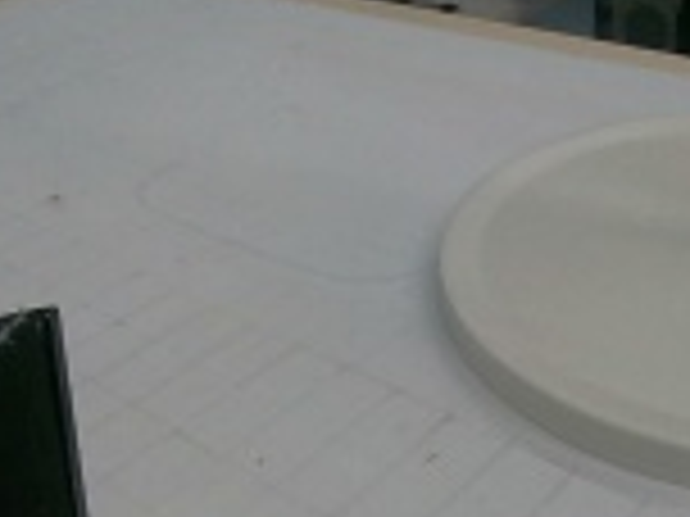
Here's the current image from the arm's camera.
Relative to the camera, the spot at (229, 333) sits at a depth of 31.2 cm.
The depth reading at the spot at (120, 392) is 29.2 cm.
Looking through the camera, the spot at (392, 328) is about 30.5 cm away.
